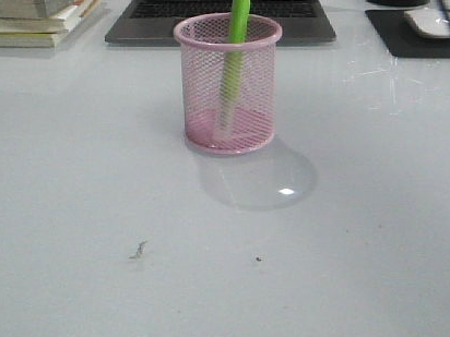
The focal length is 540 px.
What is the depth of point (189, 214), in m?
0.381
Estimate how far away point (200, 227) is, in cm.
36.6
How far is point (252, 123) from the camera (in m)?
0.444
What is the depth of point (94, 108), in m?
0.533
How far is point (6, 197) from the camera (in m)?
0.398
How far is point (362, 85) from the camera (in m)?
0.577
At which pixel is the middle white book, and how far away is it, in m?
(64, 21), 0.702 m
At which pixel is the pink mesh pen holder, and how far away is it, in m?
(229, 93), 0.429 m
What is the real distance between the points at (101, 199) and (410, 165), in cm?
24.5
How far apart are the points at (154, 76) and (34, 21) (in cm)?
20.6
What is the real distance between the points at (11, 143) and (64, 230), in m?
0.145
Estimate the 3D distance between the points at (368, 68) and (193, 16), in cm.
24.3
